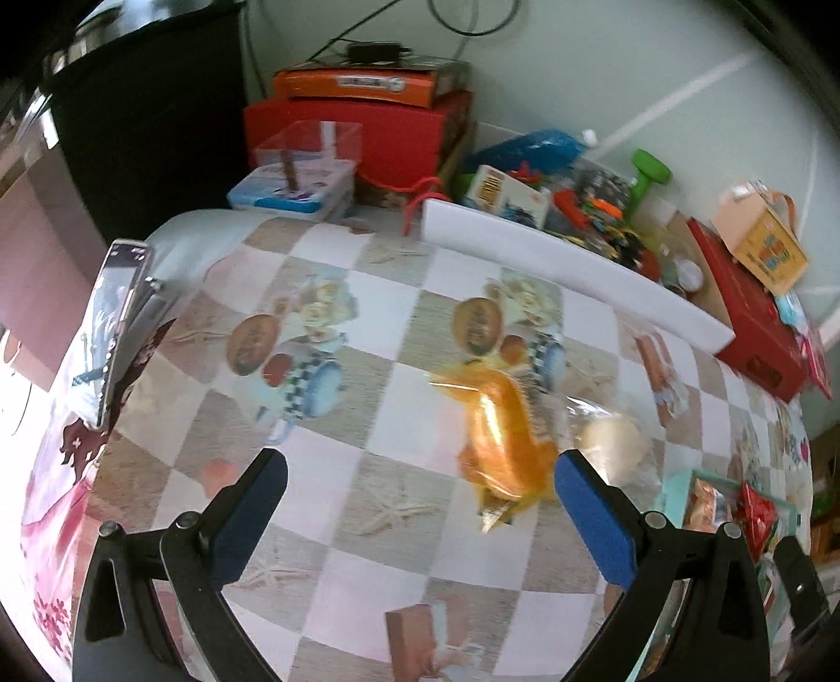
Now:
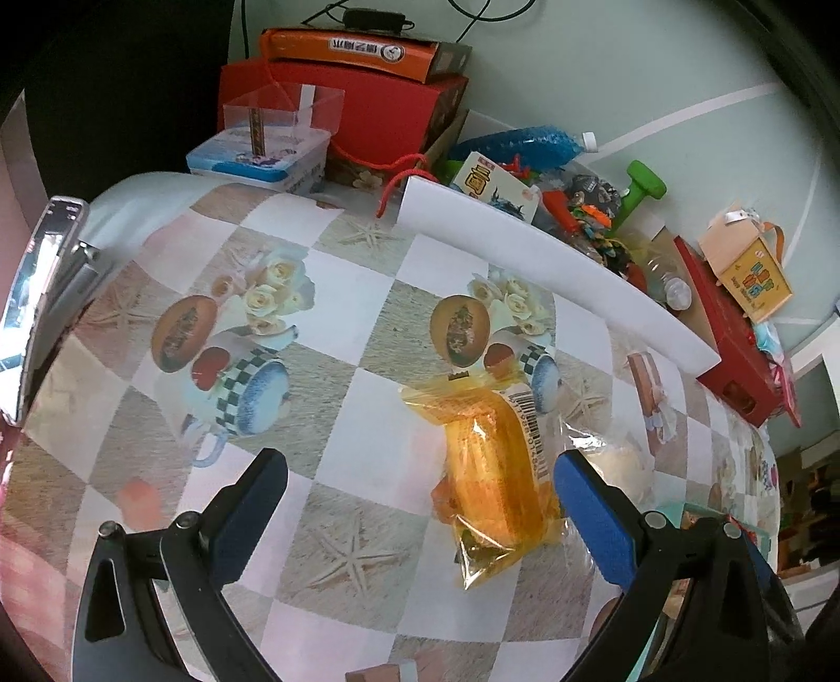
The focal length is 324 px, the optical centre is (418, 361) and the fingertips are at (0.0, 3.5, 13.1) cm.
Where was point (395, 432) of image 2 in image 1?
[427, 410]
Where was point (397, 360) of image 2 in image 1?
[426, 354]
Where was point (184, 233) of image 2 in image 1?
[241, 265]
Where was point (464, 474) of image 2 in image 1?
[479, 438]
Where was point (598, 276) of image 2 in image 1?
[602, 268]
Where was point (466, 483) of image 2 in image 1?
[481, 445]
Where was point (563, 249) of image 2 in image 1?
[566, 247]
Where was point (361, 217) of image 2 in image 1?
[390, 238]
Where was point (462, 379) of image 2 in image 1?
[476, 364]
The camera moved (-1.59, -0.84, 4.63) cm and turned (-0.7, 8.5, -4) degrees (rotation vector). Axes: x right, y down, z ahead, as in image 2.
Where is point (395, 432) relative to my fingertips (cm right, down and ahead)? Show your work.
Same point in image 1: (427, 410)
Lens distortion: small
Corrected for the turn = (427, 410) rotated by (0.7, -8.5, 4) degrees = (375, 405)
Disparity in y = 405 - 432 = -27 px
Pixels from centre = 405 - 361 = 44 px
Depth = (focal length × move down - pixels from centre × move ahead) / disparity = (324 × (-0.84) - 44 × 4.63) / (-27) = (-272.16 - 203.72) / (-27) = -475.88 / (-27) = 17.6 cm
Right of the camera ≈ -1.2 cm
Down from the camera ≈ 4.0 cm
From the fingertips = (right, down, depth) - fingertips = (-1.2, 4.0, 17.6) - (0.0, 3.5, 13.1) = (-1.2, 0.5, 4.5) cm
Is that point where the fingertips would close? no
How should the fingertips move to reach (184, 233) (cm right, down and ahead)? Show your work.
Same point in image 1: (241, 265)
Lens distortion: too large to triangulate
Depth by eye ≈ 17.6 cm
Right of the camera ≈ -17.1 cm
Down from the camera ≈ -9.3 cm
From the fingertips = (right, down, depth) - fingertips = (-17.1, -9.3, 17.6) - (0.0, 3.5, 13.1) = (-17.1, -12.8, 4.5) cm
Is that point where the fingertips would close? no
